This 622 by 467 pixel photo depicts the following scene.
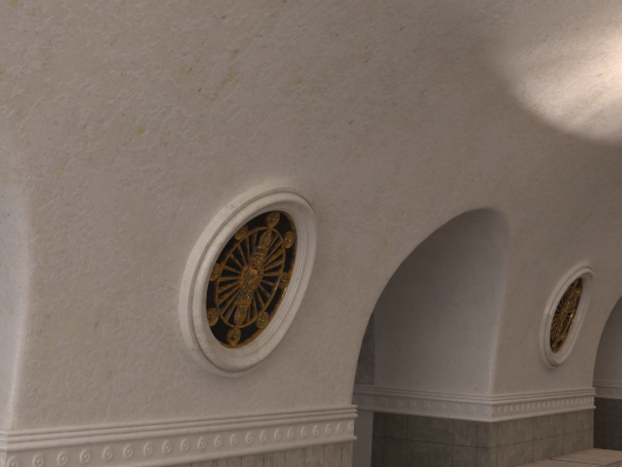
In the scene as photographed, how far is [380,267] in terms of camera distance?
307 inches

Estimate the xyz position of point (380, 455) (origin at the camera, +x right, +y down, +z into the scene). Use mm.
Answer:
(705, 2237, 10683)

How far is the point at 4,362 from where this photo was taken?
201 inches

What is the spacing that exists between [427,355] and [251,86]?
555cm

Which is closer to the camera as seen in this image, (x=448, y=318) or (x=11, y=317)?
(x=11, y=317)

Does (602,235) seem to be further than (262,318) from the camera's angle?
Yes

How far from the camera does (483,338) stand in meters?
10.2

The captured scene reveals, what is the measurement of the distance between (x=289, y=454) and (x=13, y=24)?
3827 mm

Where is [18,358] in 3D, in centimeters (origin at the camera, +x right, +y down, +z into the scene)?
(-139, 59, 509)

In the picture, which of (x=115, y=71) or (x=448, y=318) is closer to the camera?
(x=115, y=71)

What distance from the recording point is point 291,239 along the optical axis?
664cm

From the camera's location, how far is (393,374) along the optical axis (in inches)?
421

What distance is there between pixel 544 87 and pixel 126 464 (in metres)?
3.99

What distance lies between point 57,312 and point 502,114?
3800 millimetres

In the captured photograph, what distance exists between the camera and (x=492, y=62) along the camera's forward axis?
6830mm

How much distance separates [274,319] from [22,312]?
80.8 inches

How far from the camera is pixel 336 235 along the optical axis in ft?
23.4

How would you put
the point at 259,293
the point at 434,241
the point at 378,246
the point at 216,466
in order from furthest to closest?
the point at 434,241, the point at 378,246, the point at 259,293, the point at 216,466

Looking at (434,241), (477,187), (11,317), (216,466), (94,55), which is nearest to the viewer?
(94,55)

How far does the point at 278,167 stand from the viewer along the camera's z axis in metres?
6.21

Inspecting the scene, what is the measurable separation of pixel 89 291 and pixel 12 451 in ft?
2.78

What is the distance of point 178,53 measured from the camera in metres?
5.02

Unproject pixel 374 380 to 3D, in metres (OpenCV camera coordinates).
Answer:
(0.66, 1.50, 10.81)
